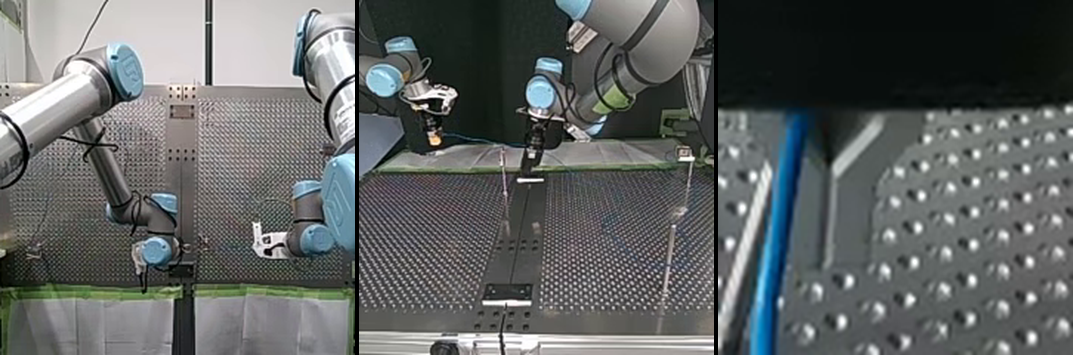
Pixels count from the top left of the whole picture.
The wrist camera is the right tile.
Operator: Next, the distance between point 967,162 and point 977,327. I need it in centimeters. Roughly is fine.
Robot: around 10 centimeters
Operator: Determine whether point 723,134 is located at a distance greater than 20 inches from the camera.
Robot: no
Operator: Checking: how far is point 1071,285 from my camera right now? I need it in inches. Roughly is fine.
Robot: around 15 inches
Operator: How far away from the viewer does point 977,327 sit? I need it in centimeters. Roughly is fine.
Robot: around 35 centimeters
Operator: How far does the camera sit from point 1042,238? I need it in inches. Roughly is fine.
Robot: around 16 inches
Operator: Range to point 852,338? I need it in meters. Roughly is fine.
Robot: around 0.32 meters
